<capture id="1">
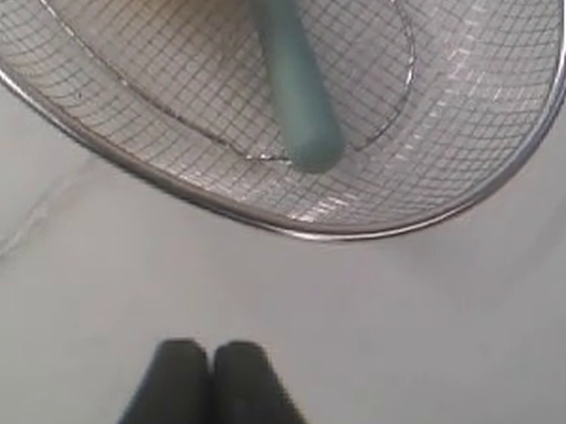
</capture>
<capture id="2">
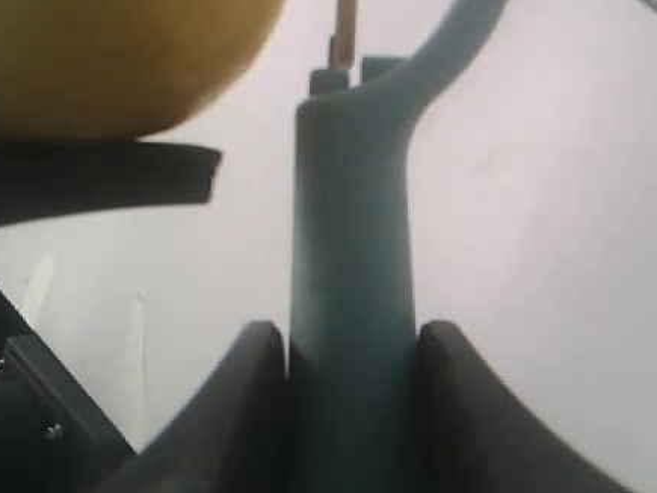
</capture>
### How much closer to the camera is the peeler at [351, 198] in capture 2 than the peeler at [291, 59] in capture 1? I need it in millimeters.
275 millimetres

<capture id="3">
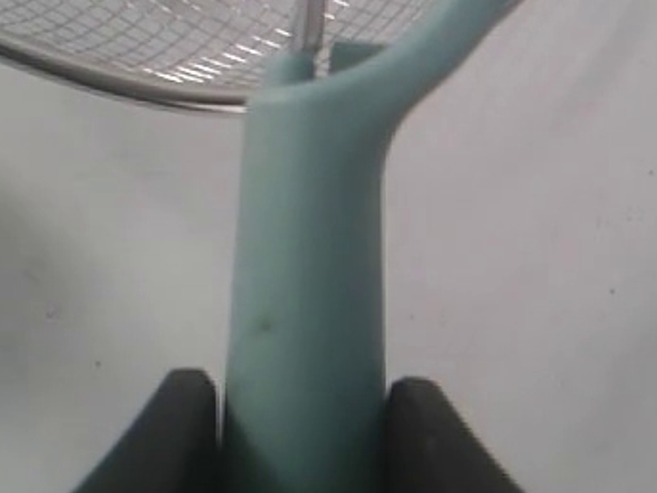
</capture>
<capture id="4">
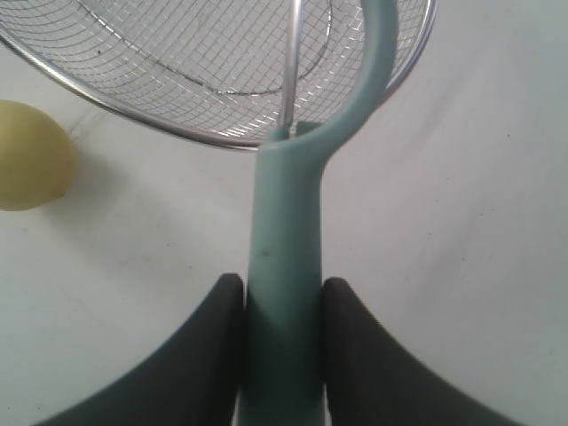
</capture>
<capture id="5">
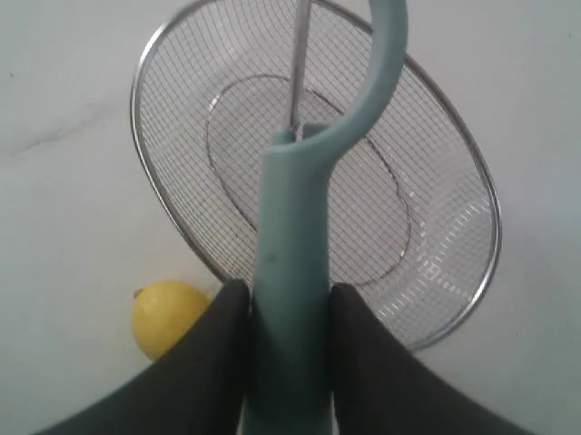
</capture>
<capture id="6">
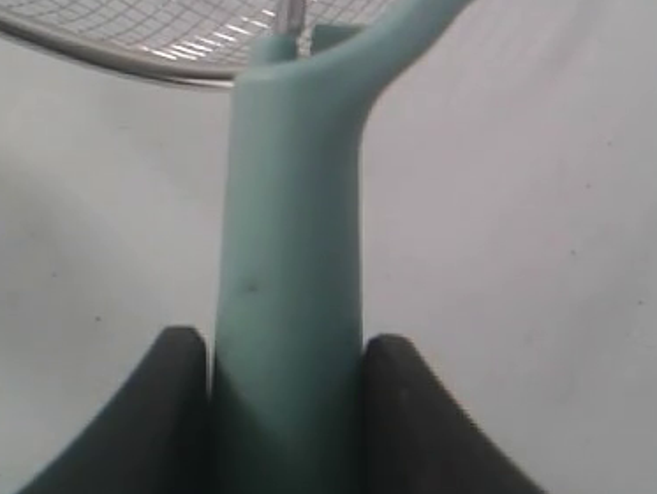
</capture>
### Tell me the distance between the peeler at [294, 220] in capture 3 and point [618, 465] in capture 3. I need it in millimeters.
202 millimetres

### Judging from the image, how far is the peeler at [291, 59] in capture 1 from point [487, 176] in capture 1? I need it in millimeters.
95 millimetres

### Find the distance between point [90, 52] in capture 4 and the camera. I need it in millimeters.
275 millimetres

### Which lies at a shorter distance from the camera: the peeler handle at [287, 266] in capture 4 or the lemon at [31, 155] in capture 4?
The peeler handle

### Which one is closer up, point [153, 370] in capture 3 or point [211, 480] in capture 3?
Point [211, 480] in capture 3

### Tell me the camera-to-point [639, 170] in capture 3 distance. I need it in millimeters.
286 millimetres

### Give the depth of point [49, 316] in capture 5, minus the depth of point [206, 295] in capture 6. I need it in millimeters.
66 millimetres

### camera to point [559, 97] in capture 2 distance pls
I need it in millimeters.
267 millimetres

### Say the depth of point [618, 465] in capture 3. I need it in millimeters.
282 millimetres

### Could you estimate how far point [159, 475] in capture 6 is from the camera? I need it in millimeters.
84 millimetres

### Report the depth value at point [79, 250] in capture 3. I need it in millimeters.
271 millimetres

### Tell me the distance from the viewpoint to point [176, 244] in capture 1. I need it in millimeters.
389 millimetres

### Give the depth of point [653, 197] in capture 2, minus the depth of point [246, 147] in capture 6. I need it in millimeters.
130 millimetres

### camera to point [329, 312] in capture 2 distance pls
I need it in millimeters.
110 millimetres

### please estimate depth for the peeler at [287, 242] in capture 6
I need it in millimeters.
113 millimetres

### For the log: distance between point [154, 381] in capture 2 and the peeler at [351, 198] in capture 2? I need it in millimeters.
323 millimetres

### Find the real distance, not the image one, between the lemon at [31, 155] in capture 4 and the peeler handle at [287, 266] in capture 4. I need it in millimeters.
171 millimetres

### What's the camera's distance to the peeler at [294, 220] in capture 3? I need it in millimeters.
113 millimetres

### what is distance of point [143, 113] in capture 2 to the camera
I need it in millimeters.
91 millimetres

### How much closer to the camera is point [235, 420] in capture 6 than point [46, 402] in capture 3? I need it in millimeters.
157 millimetres

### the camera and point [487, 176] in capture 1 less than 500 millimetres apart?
Yes

